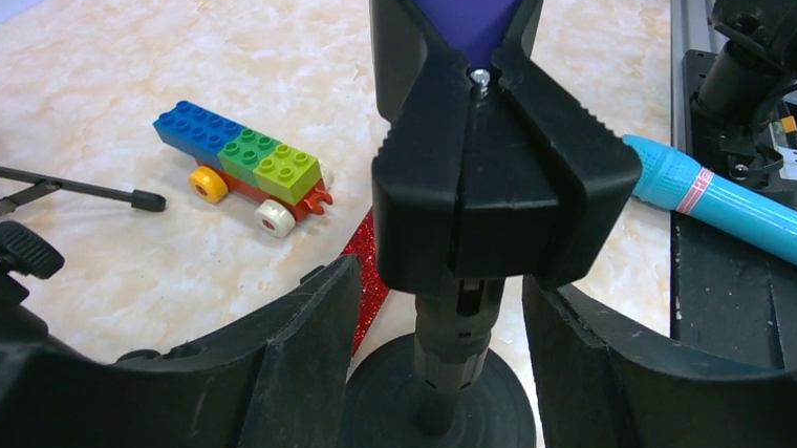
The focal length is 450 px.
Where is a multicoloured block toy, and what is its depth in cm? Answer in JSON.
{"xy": [252, 166], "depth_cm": 30.7}
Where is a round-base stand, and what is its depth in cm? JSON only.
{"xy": [490, 435], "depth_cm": 23.9}
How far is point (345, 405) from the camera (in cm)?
24.8
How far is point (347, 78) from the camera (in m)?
0.449
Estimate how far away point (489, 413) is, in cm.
24.7
